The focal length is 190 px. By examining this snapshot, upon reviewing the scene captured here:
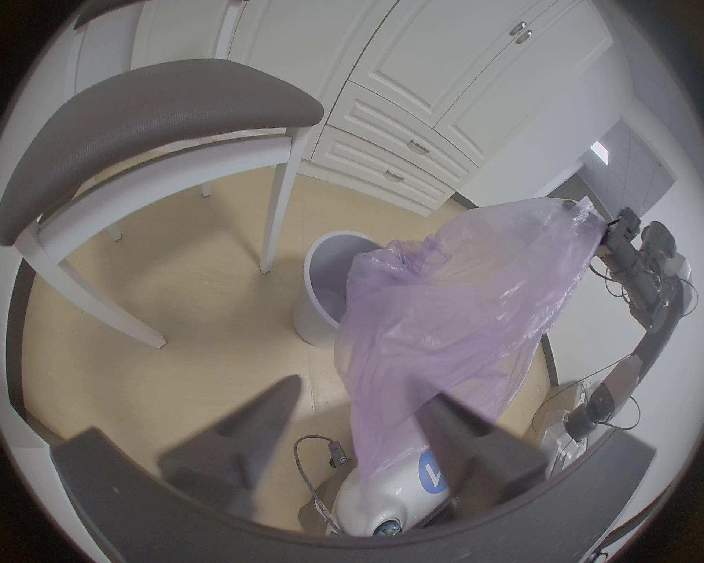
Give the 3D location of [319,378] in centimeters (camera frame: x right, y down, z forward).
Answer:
(-8.3, 24.8, 45.2)

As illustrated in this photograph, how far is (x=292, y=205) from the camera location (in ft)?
2.222

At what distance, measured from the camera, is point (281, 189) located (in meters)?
0.282

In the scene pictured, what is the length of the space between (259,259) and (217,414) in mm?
416

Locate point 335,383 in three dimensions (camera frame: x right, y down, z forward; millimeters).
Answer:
(-43, 267, 464)

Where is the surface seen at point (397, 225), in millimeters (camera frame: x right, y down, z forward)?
(234, -288, 933)

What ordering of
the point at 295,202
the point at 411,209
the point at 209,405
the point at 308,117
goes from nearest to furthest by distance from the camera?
the point at 308,117
the point at 209,405
the point at 295,202
the point at 411,209

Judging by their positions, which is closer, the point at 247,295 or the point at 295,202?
the point at 247,295

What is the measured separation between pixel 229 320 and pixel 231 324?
1.0 cm

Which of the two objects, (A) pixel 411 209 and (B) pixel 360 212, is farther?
(A) pixel 411 209

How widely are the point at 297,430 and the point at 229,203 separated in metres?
0.710

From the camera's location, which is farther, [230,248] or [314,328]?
[230,248]

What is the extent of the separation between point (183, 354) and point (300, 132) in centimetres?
49.3

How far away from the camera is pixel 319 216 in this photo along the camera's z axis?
71.1cm

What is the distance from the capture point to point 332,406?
431 millimetres

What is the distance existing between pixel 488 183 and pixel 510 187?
34.3 cm

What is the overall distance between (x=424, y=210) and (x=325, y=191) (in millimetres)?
634

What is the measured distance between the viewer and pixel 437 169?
0.804 metres

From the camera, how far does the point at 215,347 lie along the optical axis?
371mm

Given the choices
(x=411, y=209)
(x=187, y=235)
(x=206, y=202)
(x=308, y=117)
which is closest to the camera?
(x=308, y=117)

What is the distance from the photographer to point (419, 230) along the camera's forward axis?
1025 mm

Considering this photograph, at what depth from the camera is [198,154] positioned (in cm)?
13.2

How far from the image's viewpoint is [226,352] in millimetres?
378
